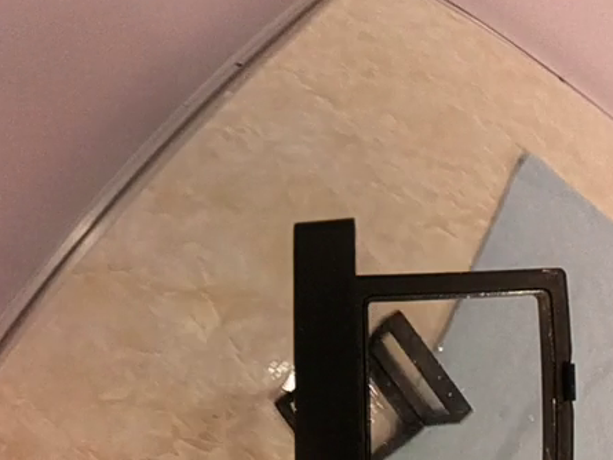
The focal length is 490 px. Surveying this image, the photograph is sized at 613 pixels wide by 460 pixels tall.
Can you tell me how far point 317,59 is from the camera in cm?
41.6

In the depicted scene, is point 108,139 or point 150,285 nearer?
point 150,285

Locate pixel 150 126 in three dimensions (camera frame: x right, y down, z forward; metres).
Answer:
(-0.134, -0.090, 0.400)

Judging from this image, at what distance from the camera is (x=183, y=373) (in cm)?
29.3

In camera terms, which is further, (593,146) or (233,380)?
(593,146)

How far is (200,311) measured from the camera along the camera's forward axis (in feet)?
1.021

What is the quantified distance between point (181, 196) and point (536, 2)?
16.10 inches

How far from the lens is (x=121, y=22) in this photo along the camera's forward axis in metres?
0.283

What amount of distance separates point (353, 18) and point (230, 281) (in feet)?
0.948

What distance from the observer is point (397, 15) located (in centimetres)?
46.0

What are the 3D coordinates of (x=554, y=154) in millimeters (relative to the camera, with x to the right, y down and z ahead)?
(233, -73, 416)

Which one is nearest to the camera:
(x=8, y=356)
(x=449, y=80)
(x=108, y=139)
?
(x=8, y=356)

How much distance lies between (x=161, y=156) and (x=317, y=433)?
372mm

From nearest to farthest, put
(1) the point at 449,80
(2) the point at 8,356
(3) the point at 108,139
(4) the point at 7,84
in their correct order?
(4) the point at 7,84 → (2) the point at 8,356 → (3) the point at 108,139 → (1) the point at 449,80

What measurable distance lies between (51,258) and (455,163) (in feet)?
1.120

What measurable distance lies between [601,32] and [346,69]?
0.278 metres

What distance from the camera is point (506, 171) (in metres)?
0.397

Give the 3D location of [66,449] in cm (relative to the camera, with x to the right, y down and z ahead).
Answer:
(-15.3, 13.6, 26.0)

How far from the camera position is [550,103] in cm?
44.5

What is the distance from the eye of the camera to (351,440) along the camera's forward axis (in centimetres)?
7.5

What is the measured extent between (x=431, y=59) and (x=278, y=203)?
219mm

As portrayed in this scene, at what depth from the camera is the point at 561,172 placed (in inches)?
16.08
